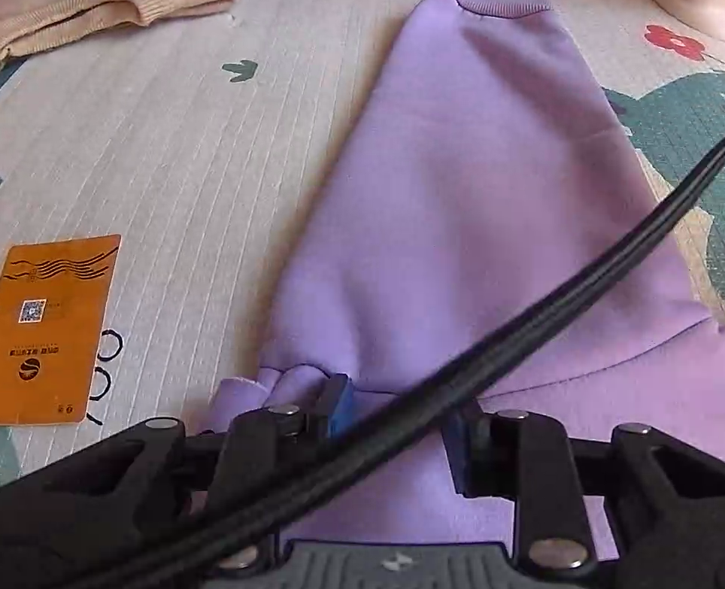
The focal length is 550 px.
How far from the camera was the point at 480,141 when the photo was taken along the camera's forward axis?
24.7 cm

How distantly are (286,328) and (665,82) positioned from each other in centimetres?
30.6

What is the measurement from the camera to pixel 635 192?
0.21 meters

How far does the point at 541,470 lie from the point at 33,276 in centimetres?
21.1

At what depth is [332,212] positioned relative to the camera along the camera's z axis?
8.32 inches

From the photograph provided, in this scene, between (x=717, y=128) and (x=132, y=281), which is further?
(x=717, y=128)

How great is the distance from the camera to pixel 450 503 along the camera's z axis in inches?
5.66

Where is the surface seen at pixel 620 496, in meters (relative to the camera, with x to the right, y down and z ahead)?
(0.040, 0.032, 0.077)

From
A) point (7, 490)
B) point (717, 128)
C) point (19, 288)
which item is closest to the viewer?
point (7, 490)

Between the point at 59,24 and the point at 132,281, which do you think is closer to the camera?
the point at 132,281

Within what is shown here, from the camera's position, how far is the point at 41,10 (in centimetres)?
32.2

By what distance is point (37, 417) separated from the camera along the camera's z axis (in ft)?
0.55

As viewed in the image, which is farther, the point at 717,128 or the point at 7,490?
the point at 717,128

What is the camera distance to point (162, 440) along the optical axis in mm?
85

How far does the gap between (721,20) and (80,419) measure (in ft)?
1.79

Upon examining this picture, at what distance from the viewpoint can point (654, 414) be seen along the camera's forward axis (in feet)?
0.51

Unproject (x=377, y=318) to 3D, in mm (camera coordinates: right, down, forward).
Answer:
(5, 8, 181)

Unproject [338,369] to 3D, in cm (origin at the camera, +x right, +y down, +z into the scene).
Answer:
(-0.7, 2.2, 16.6)

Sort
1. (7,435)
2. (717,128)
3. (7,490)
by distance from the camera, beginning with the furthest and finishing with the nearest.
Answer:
(717,128) > (7,435) > (7,490)

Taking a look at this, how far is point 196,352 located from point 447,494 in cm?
9.6

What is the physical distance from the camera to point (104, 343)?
0.614 feet

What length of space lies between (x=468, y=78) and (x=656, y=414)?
0.20m

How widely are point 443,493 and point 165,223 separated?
0.16 meters
